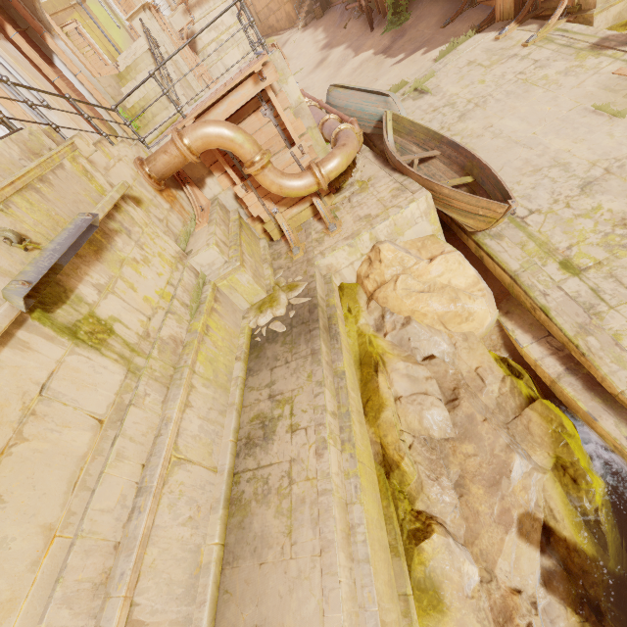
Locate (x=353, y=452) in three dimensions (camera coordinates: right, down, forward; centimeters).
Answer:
(56, 194, 439)

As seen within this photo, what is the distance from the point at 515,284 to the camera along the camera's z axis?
6.25 m

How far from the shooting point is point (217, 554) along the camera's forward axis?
3863mm

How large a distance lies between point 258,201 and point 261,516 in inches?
263

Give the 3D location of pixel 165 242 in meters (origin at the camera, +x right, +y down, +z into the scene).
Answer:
(-2.77, -1.33, 5.86)

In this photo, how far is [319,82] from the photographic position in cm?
1638

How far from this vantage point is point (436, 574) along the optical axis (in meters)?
4.20

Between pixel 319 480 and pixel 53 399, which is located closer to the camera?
pixel 53 399

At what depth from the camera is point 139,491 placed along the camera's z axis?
3.61m

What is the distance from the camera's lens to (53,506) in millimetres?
2979

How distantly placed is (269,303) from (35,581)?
482 centimetres

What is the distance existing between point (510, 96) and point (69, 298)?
446 inches

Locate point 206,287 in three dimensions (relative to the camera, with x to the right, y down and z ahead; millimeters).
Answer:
(-2096, -507, 6125)

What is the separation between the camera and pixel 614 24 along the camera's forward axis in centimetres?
849

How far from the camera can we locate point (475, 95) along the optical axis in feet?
30.6

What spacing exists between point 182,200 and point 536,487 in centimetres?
881

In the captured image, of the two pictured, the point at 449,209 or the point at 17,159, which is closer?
the point at 17,159

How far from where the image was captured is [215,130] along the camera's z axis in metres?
6.22

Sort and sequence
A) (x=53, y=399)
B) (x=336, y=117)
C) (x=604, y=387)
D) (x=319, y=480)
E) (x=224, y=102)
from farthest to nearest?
1. (x=336, y=117)
2. (x=224, y=102)
3. (x=604, y=387)
4. (x=319, y=480)
5. (x=53, y=399)

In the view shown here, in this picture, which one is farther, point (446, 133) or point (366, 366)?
point (446, 133)

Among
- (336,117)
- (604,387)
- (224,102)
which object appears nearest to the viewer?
(604,387)

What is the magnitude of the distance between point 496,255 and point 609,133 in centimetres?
372

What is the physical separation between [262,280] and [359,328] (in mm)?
2406
